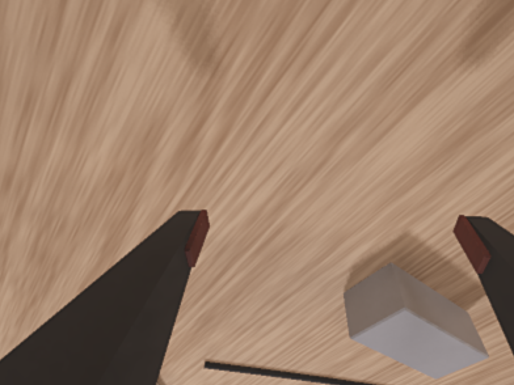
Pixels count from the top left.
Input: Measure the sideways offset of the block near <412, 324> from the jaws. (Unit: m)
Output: Right: 0.046 m.
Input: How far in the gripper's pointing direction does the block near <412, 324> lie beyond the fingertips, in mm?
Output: 14 mm.
